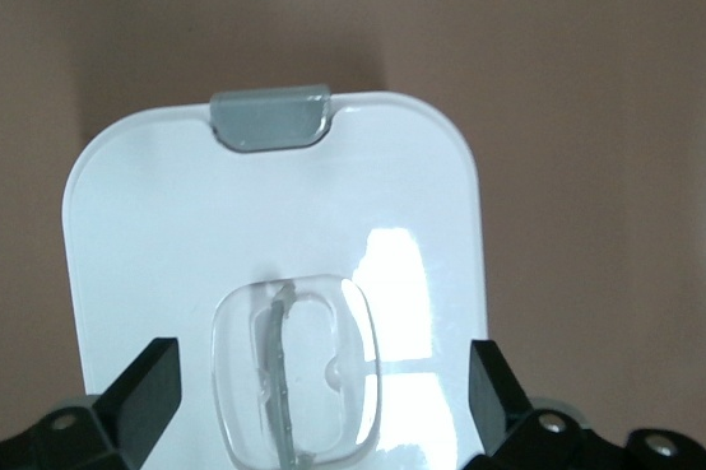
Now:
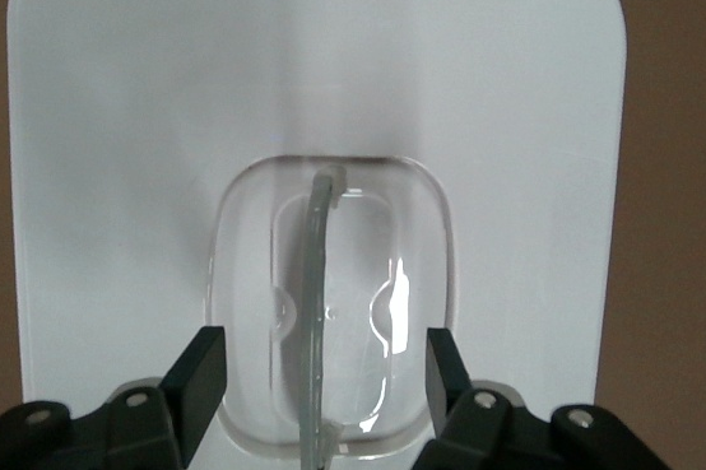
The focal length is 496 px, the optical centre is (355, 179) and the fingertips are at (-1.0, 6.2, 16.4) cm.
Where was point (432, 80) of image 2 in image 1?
[344, 221]
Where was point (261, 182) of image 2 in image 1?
[240, 302]
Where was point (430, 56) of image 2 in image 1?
[340, 206]
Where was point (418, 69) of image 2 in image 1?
[334, 215]
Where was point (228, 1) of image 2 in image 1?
[204, 192]
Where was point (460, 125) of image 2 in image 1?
[367, 247]
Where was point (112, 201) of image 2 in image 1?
[143, 331]
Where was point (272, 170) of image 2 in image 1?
[246, 292]
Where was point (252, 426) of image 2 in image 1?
[254, 462]
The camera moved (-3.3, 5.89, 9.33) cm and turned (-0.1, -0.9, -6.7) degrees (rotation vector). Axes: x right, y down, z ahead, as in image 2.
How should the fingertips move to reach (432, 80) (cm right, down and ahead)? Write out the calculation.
Match in image 1: (344, 221)
Lens distortion: small
Corrected for the turn = (344, 221) rotated by (0.1, 0.9, 6.7) degrees = (347, 219)
Parallax in y = 219 - 80 = 139 px
Pixels from centre = 219 - 179 = 40 px
Depth = (focal length · move down - pixels from centre · move ahead) / parallax = (496 · 5.89 - 40 · 9.33) / 139 = (2921.44 - 373.2) / 139 = 2548.24 / 139 = 18.3 cm
Right of the camera = (x - centre x) · depth / focal length = (432 - 355) · 18.3 / 496 = 2.8 cm
Down from the camera = (y - centre y) · depth / focal length = (80 - 179) · 18.3 / 496 = -3.7 cm
From the fingertips = (right, down, depth) - fingertips = (2.8, -3.7, 18.3) - (-1.0, 6.2, 16.4) = (3.8, -9.9, 1.9) cm
Between the fingers? no
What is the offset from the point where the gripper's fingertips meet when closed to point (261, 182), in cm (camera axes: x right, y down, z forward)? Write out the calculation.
Match in image 1: (240, 302)
Lens distortion: small
Corrected for the turn = (240, 302) rotated by (0.1, 0.9, 6.7) degrees = (235, 287)
Parallax in y = 287 - 182 = 105 px
Pixels from centre = 287 - 179 = 108 px
Depth = (focal length · move down - pixels from centre · move ahead) / parallax = (496 · 5.89 - 108 · 9.33) / 105 = (2921.44 - 1007.64) / 105 = 1913.8 / 105 = 18.2 cm
Right of the camera = (x - centre x) · depth / focal length = (261 - 355) · 18.2 / 496 = -3.4 cm
Down from the camera = (y - centre y) · depth / focal length = (182 - 179) · 18.2 / 496 = 0.1 cm
From the fingertips = (right, down, depth) - fingertips = (-3.4, 0.1, 18.2) - (-1.0, 6.2, 16.4) = (-2.4, -6.1, 1.8) cm
Between the fingers? no
